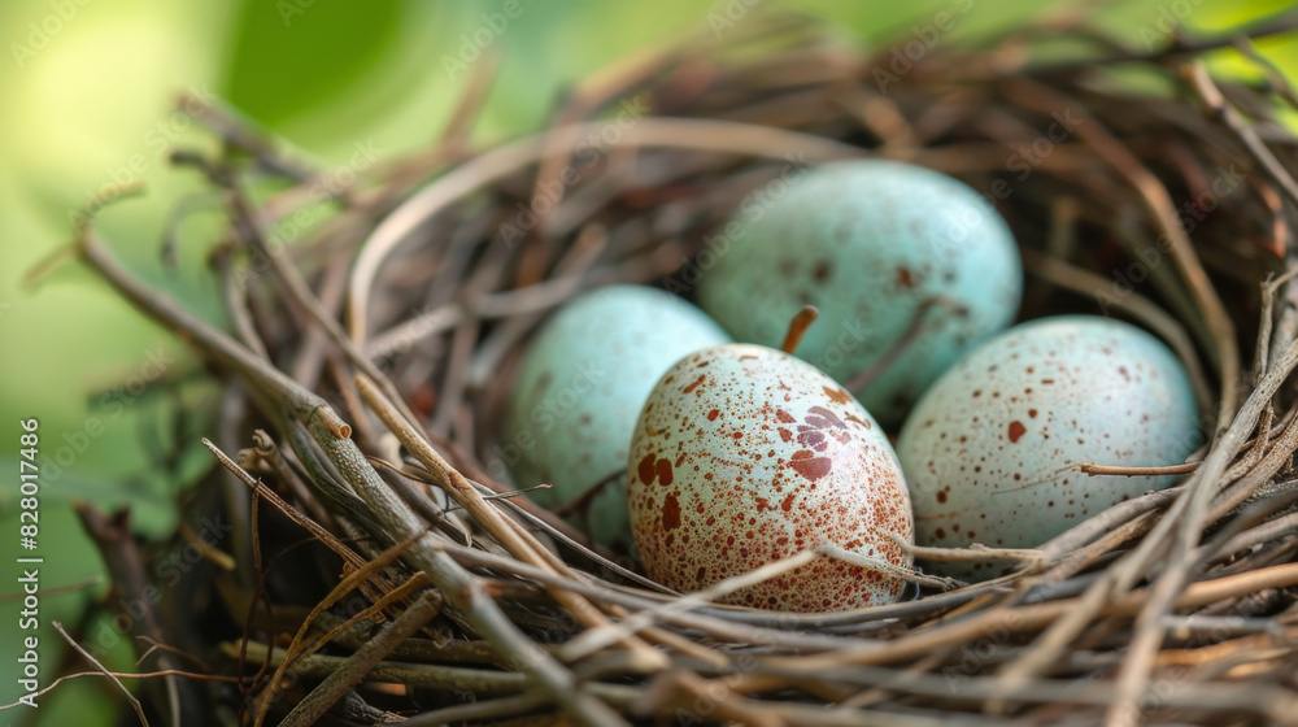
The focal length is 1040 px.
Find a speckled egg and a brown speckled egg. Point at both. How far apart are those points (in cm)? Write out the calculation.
Speckled egg: pixel (867, 274), depth ~ 9.6 cm
Brown speckled egg: pixel (1042, 432), depth ~ 7.8 cm
Gap in the image plane ~ 1.6 cm
Depth gap = 9.6 - 7.8 = 1.8 cm
Distance = sqrt(gap in the image plane**2 + depth gap**2) = sqrt(1.6**2 + 1.8**2) = 2.4 cm
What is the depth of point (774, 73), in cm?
12.9
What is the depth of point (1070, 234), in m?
0.109
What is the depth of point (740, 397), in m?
0.076
